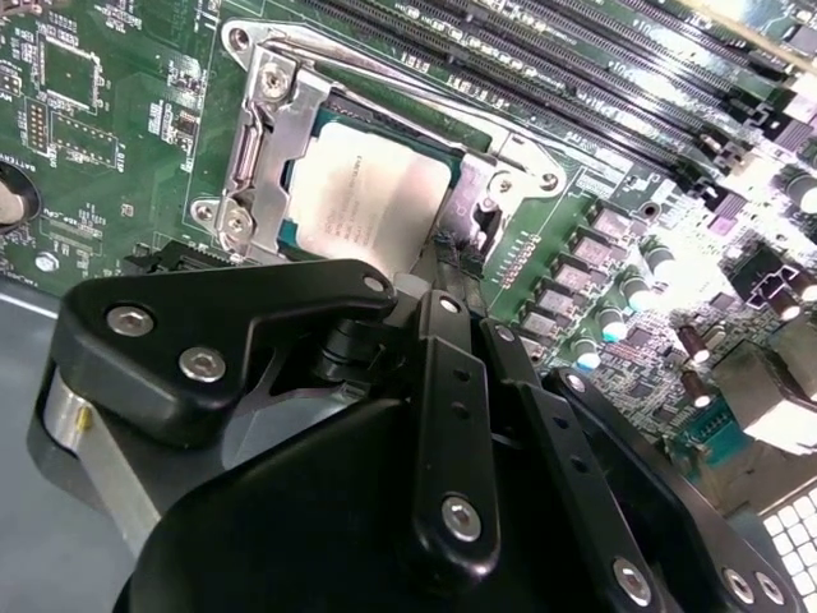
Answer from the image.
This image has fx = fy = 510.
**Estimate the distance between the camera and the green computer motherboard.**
about 15.0 cm

